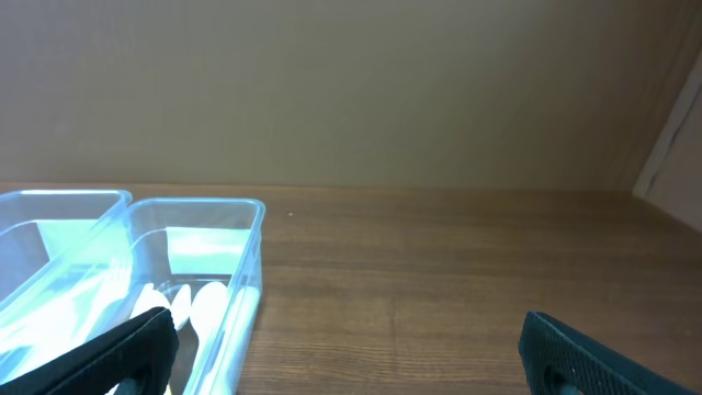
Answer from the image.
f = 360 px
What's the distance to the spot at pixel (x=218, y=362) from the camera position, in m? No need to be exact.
~0.24 m
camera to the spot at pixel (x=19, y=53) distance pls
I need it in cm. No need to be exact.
~53 cm
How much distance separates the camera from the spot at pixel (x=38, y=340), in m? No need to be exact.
~0.30 m
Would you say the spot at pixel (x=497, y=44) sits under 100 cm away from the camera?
yes
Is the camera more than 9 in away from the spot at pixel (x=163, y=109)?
yes
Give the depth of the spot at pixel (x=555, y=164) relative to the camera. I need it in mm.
~620 mm
